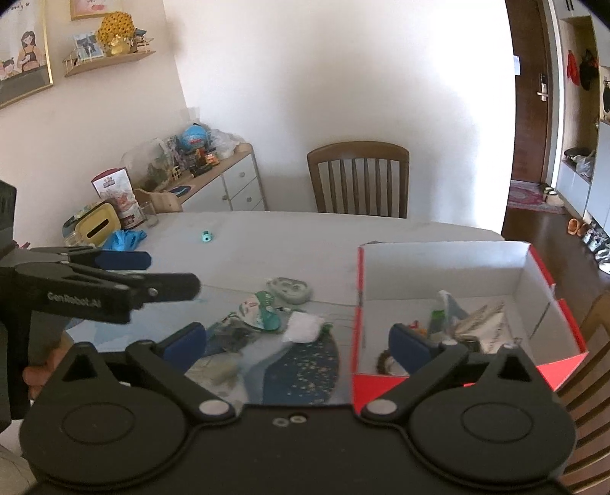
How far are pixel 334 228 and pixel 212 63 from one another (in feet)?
3.792

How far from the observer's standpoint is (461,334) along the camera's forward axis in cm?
29.0

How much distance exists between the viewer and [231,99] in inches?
48.86

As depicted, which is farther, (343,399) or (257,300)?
(257,300)

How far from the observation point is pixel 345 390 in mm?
336

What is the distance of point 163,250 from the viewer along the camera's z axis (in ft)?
2.382

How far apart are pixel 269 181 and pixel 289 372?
1254 mm

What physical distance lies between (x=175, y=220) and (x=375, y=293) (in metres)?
0.715

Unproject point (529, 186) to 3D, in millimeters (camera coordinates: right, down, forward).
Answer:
(2380, -760, 2136)

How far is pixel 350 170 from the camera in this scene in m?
1.242

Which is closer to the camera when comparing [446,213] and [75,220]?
[75,220]

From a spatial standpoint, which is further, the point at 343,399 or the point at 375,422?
the point at 343,399

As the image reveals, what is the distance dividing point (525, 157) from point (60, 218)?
3.548 meters

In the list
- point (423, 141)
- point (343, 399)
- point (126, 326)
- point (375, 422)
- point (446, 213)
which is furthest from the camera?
point (446, 213)

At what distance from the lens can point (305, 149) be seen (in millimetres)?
1305

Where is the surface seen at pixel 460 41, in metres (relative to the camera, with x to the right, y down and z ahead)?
(0.653, -0.886, 0.748)

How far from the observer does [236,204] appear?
129.1 centimetres

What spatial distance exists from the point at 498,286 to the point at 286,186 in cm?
123.1

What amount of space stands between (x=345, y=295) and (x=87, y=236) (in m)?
0.830

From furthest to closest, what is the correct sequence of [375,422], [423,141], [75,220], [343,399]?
1. [423,141]
2. [75,220]
3. [343,399]
4. [375,422]

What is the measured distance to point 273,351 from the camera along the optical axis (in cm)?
40.9

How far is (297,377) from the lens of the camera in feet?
1.200

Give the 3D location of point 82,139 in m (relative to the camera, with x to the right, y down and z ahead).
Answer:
(-0.850, -0.475, 0.796)
